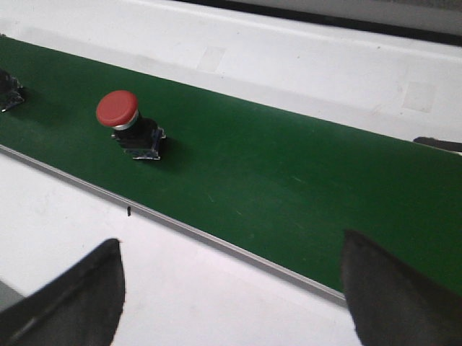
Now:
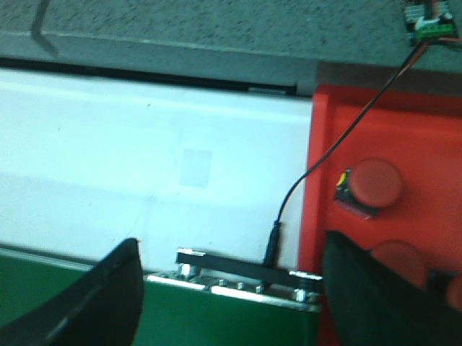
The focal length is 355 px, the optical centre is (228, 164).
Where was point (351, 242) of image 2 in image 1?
on the gripper
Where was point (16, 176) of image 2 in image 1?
[259, 84]
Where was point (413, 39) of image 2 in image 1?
out of view
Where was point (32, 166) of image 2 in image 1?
[273, 79]
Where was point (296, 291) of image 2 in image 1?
out of view
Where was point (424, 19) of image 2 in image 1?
out of view
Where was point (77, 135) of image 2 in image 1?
[313, 62]
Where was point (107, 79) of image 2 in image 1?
[343, 27]
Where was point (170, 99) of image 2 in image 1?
[398, 45]
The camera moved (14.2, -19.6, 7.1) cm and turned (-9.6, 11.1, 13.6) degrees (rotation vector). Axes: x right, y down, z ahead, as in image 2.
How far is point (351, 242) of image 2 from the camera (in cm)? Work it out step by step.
Match in image 1: it moves with the camera, so can't triangulate
Depth ≈ 10.2 cm
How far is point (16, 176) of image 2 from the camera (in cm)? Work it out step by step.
Match in image 1: (259, 84)
Lens distortion: small
Without the rotation = (259, 84) rotated by (9.6, -11.1, -13.6) degrees = (162, 21)
Shift in y = 21 - 176 = -155 px
Pixels from centre = 21 - 164 = -143 px
Depth = (focal length · move down - pixels from centre · move ahead) / shift = (355 · (-19.6) - (-143) · 7.1) / (-155) = (-6958 - (-1015.3)) / (-155) = -5942.7 / (-155) = 38.3 cm
